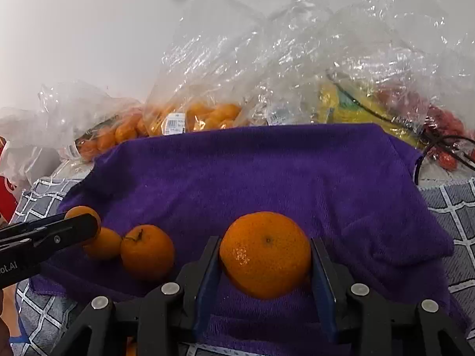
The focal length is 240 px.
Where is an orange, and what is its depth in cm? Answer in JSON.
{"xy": [263, 250], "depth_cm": 9.8}
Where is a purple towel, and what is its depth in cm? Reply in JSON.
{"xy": [342, 179], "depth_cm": 22.6}
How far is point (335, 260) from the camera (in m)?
0.159
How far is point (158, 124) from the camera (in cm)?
35.7
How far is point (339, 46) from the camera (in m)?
0.243
